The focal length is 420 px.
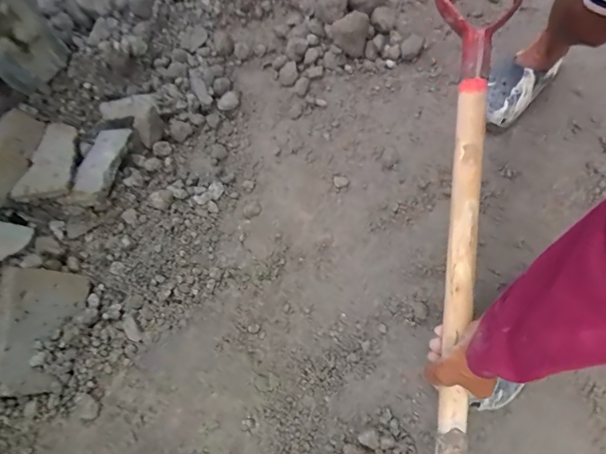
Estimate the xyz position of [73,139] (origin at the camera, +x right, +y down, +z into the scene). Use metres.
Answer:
(-0.476, -0.183, 0.890)

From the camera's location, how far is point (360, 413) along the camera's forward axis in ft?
2.21

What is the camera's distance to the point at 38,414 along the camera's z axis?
69.7 centimetres

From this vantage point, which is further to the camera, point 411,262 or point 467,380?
point 411,262

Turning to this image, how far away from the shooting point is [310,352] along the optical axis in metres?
0.74

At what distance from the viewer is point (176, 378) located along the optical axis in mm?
738

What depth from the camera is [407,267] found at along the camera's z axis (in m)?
0.80

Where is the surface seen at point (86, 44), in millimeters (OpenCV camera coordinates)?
(-515, -435, 1020)

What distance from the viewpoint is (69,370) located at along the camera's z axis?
2.378 feet

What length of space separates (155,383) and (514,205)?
2.440 ft

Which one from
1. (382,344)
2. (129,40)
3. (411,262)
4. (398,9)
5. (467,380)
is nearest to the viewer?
(467,380)

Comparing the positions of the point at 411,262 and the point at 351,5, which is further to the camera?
the point at 351,5

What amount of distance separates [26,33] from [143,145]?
377 millimetres

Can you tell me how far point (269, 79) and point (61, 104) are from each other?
486mm

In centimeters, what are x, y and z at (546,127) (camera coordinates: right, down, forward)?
(52.3, -21.4, 89.3)

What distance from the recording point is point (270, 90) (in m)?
1.07

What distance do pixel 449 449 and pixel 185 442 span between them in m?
0.41

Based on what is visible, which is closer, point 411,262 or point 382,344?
point 382,344

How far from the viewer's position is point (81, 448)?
688 mm

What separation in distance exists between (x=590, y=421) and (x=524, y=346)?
0.43 metres

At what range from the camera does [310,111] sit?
102.2 cm

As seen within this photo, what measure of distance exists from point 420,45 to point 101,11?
0.80 metres

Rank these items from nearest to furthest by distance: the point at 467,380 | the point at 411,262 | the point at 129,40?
the point at 467,380 → the point at 411,262 → the point at 129,40
